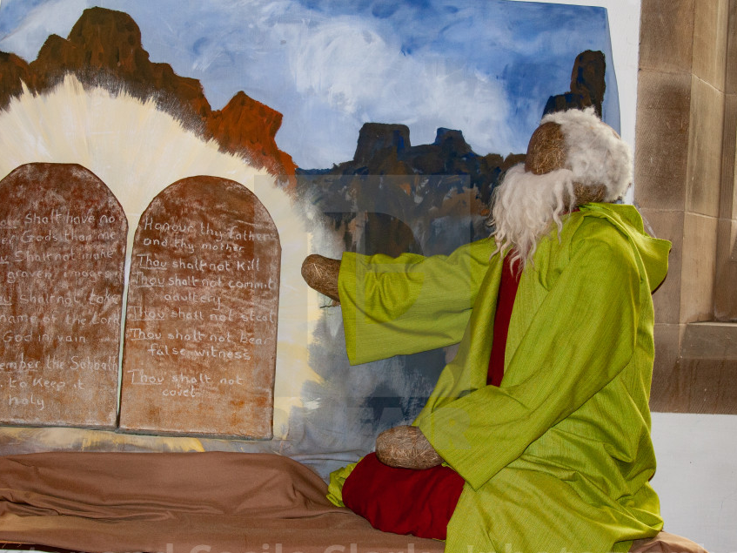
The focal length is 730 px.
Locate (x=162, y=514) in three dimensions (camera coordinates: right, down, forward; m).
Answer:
(-0.64, 0.74, 2.28)

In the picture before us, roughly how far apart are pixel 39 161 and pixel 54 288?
46 centimetres

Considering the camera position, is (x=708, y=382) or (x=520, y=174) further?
(x=708, y=382)

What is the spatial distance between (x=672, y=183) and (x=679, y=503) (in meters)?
1.28

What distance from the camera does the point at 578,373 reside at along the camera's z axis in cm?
203

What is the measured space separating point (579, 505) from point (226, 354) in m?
1.28

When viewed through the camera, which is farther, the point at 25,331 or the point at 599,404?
the point at 25,331

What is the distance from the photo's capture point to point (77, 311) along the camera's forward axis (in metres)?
2.60

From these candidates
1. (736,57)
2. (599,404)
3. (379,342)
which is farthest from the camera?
(736,57)

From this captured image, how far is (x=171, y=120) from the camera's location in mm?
2632

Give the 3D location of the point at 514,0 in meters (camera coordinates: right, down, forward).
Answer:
(0.55, -1.04, 2.77)

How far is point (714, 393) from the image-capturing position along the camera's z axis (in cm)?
294

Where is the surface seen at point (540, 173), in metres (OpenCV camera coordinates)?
(0.52, -0.31, 2.22)

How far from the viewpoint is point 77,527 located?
83.4 inches

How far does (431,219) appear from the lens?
107 inches

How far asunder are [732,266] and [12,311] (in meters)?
2.81

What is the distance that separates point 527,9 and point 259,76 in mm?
1044

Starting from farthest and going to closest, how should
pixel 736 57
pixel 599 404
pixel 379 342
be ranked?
pixel 736 57 → pixel 379 342 → pixel 599 404

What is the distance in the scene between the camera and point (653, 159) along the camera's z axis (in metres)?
2.88

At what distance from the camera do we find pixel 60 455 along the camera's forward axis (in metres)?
2.49

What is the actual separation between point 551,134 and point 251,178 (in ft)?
3.51

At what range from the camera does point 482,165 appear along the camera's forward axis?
275cm
